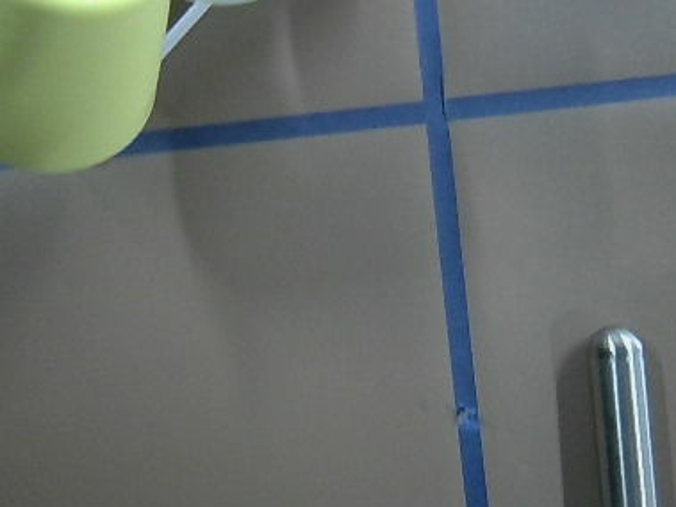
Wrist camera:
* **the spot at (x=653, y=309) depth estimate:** 0.362 m
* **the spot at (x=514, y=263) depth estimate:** 0.361 m
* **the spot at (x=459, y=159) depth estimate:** 0.359 m
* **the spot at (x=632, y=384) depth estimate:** 0.347 m
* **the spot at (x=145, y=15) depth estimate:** 0.221 m
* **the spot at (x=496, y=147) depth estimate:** 0.359 m
